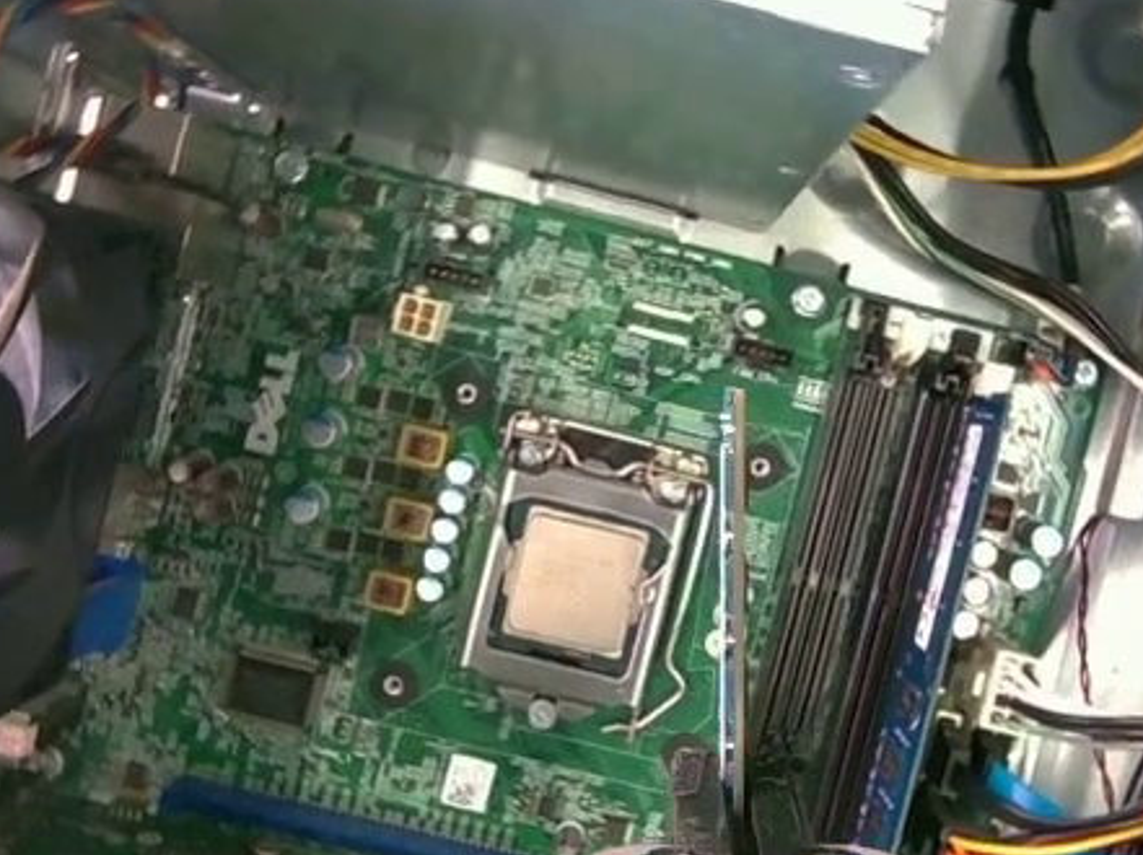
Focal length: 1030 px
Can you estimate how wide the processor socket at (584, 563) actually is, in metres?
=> About 0.046 metres.
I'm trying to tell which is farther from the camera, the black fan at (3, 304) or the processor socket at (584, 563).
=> The processor socket.
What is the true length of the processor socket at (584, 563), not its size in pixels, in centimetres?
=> About 6.7 centimetres.
